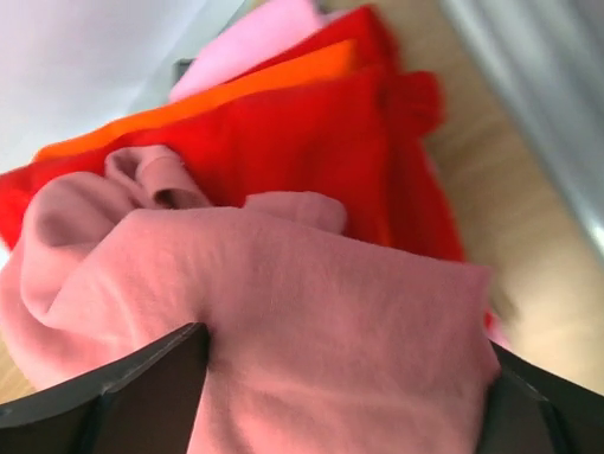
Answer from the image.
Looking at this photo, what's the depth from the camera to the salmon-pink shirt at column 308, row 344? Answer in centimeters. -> 12.7 cm.
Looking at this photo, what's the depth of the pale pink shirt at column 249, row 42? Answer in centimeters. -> 25.1 cm.
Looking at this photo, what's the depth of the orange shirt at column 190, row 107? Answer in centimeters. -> 24.2 cm.
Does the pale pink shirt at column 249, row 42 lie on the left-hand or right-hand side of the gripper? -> Left.
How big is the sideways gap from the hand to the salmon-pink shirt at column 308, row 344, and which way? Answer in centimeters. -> Left by 0.4 cm.
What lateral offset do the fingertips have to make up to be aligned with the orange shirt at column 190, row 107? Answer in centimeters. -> Left by 7.3 cm.
